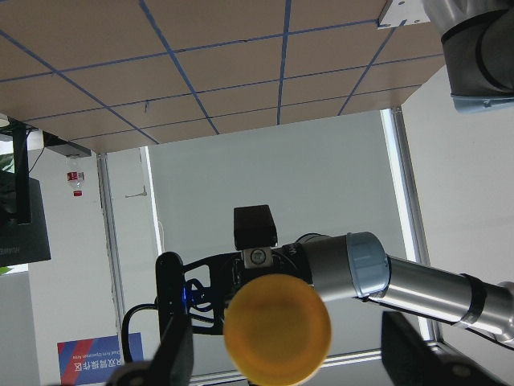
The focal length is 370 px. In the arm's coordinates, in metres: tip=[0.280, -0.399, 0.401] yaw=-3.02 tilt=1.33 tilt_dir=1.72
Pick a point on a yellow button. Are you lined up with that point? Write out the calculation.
Yellow button: pixel (277, 333)
Going straight down, the gripper lands: above the image
Gap right in the image ≈ -0.004 m
Gap up in the image ≈ 0.023 m (as if seen from straight overhead; perspective puts the point's pixel below the landing spot)
Image right, in the arm's axes = (cos(yaw), sin(yaw)) = (cos(-3.02), sin(-3.02)) = (-0.993, -0.121)
Image up, in the arm's axes = (-sin(yaw), cos(yaw)) = (0.121, -0.993)
Move = gap right × image right + gap up × image up = -0.004 × (-0.993, -0.121) + 0.023 × (0.121, -0.993) = (0.007, -0.022) m
New position = tip + move = (0.280, -0.399) + (0.007, -0.022) = (0.287, -0.421) m
Distance to move = √(0.007² + (-0.022)²) = 0.023 m
Lined up (within 0.02 m)? 0.023 ≥ 0.02, so no
